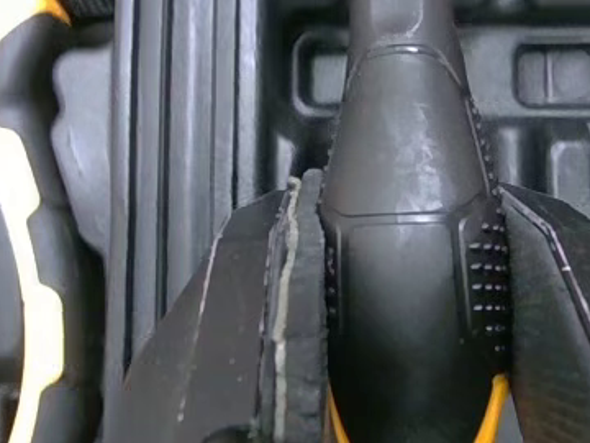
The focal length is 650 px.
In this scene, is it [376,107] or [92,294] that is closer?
[376,107]

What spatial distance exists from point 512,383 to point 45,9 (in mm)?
100

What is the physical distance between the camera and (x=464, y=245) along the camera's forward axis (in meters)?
0.075

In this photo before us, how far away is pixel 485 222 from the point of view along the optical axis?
7.7cm

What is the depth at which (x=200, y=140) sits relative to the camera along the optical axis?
112mm

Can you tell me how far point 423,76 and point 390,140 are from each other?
0.034ft

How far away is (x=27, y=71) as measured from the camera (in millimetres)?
117

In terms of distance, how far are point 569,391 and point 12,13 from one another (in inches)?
4.24

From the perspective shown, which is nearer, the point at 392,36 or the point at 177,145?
the point at 392,36

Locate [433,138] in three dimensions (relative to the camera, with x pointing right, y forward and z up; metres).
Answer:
(0.017, 0.078, 0.010)

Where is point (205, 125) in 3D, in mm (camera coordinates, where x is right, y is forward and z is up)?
(-15, 112, 17)

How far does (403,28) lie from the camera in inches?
3.31

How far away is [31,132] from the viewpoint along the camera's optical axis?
0.118m

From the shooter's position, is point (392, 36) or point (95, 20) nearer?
point (392, 36)

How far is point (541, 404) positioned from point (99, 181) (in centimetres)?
8.2

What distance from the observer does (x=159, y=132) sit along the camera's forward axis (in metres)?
0.113

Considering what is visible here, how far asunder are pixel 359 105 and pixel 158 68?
1.74 inches

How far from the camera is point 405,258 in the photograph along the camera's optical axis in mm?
74

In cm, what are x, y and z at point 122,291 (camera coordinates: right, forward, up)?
(-2.9, 11.5, -1.2)

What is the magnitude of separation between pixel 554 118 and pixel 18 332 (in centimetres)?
10.7

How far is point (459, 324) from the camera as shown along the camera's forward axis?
7.5 centimetres
